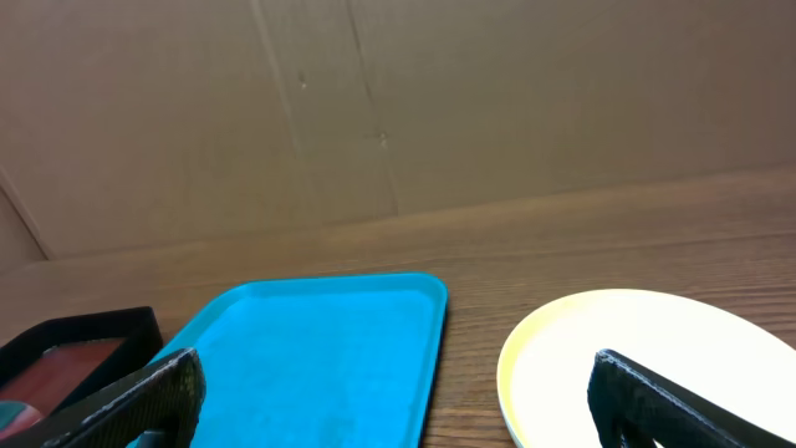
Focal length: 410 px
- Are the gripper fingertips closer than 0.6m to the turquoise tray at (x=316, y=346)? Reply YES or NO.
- YES
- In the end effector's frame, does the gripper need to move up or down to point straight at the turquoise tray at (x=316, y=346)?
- down
